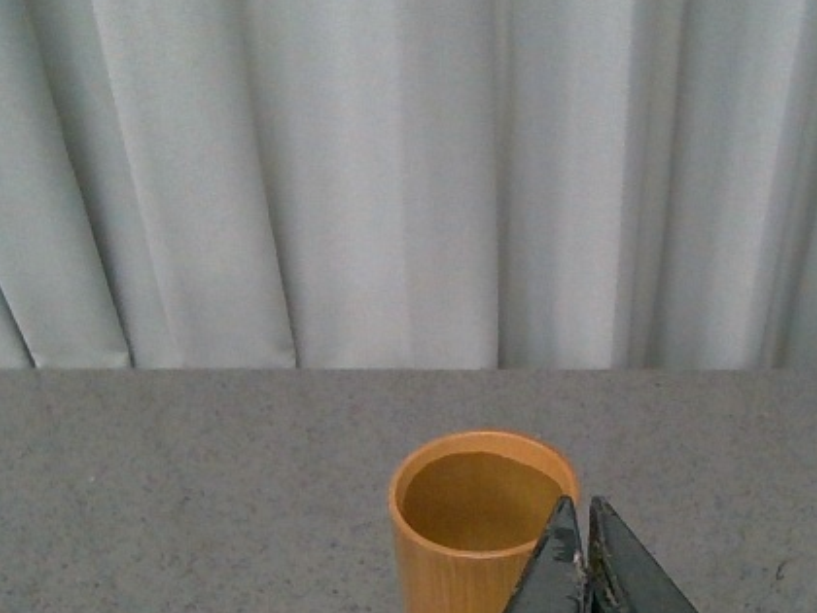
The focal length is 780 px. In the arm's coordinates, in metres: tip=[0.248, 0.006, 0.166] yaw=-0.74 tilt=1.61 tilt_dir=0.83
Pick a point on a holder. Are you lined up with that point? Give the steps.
Holder: pixel (469, 565)
Where the gripper would land if lowered straight down: below the image
Gap right in the image ≈ -0.025 m
Gap up in the image ≈ 0.153 m
Image right, in the arm's axes = (cos(yaw), sin(yaw)) = (cos(-0.74), sin(-0.74)) = (0.738, -0.674)
Image up, in the arm's axes = (-sin(yaw), cos(yaw)) = (0.674, 0.738)
Move = gap right × image right + gap up × image up = -0.025 × (0.738, -0.674) + 0.153 × (0.674, 0.738) = (0.085, 0.130) m
Target = tip + move = (0.248, 0.006) + (0.085, 0.130) = (0.333, 0.136) m
Distance to move = √(0.085² + 0.130²) = 0.155 m
Lined up (within 0.02 m)? 0.155 ≥ 0.02, so no
